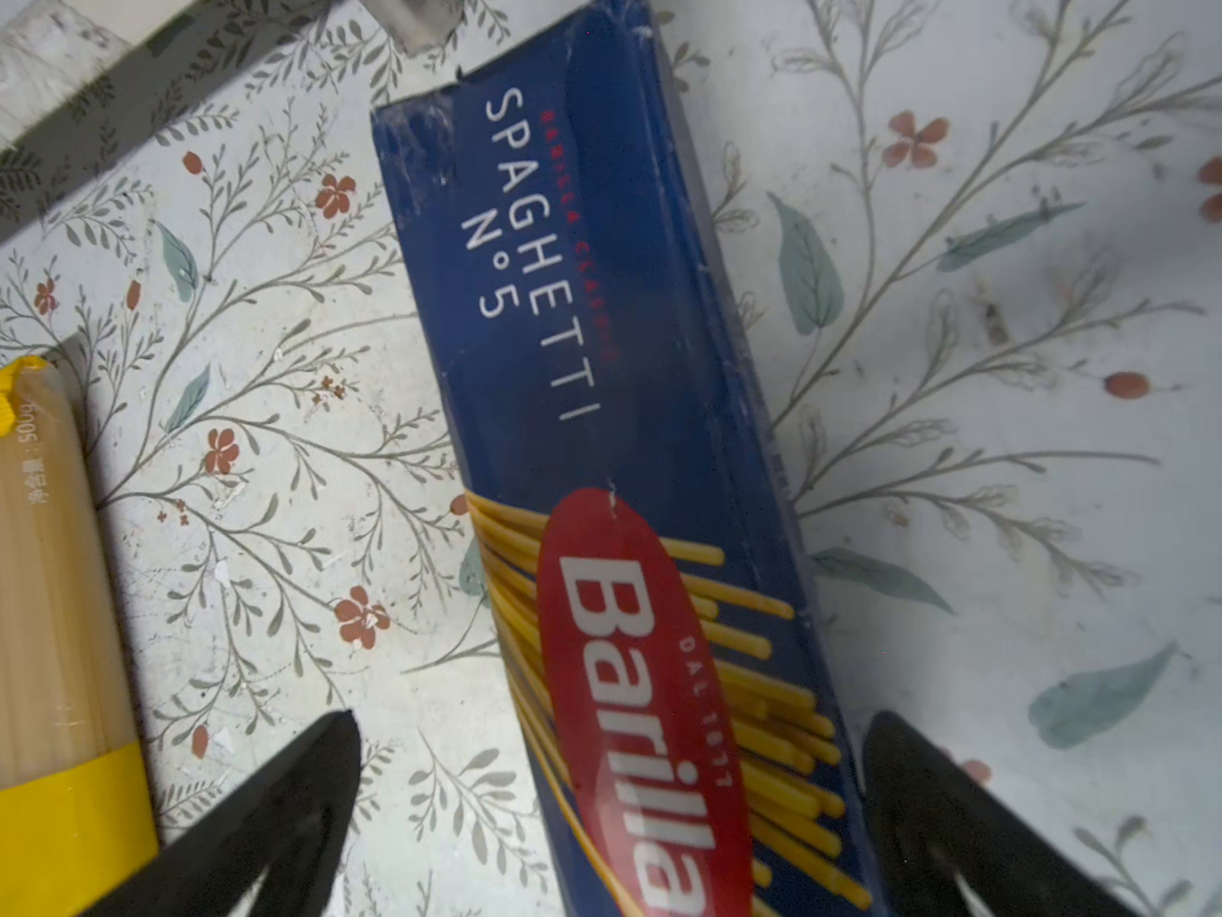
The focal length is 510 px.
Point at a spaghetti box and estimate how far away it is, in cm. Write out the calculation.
Position in the image: (628, 507)
Endpoints: (473, 525), (771, 447)
Size in pixels = sqrt((771 - 473)^2 + (525 - 447)^2) = 308 px
Physical size ≈ 6.3 cm
Depth = focal length * physical size / size in pixels = 510 * 6.3 / 308 = 10.4 cm
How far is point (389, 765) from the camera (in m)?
0.158
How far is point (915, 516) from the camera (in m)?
0.121
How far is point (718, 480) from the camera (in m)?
0.098
